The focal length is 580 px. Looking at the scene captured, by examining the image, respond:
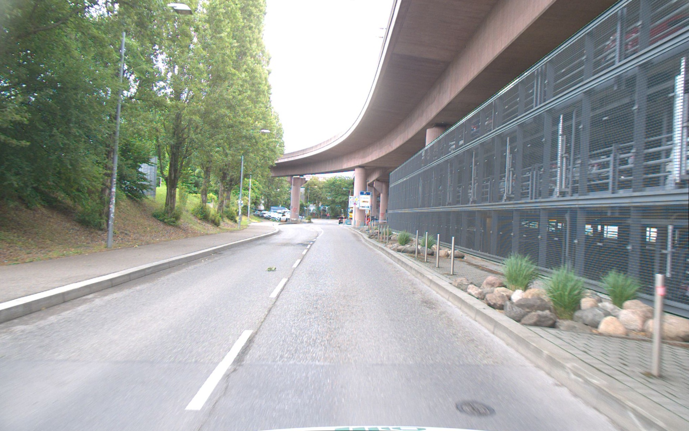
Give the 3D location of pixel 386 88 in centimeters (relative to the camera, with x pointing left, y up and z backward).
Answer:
(-282, 909, -4493)

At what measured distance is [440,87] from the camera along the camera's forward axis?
39.3m

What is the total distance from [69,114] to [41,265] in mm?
7282

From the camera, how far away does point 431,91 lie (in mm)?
42767

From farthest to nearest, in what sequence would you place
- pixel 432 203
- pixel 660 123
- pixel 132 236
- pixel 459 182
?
pixel 432 203 > pixel 459 182 > pixel 132 236 > pixel 660 123

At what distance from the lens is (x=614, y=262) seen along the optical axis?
12.0m

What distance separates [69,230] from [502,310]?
18.6 m

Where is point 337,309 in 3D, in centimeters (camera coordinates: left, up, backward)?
(20, -150, -939)

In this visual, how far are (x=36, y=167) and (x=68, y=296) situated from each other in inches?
448

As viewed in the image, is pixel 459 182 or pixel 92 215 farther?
pixel 459 182

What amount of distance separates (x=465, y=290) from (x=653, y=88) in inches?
200

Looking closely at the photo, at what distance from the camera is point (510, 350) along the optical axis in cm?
671

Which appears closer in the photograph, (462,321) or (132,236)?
(462,321)

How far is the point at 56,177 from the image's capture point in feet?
64.2

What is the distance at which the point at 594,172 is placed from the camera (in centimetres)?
1350

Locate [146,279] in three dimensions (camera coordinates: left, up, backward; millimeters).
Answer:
(4492, -1422, -12794)

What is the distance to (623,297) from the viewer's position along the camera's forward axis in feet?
31.9

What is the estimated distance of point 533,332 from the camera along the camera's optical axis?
6977mm

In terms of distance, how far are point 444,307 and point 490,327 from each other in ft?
6.02

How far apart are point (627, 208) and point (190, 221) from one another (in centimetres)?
3261

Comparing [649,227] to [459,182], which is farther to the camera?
[459,182]

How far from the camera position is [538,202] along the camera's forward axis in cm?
1665

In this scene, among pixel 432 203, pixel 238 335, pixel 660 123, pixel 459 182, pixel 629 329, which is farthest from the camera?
pixel 432 203
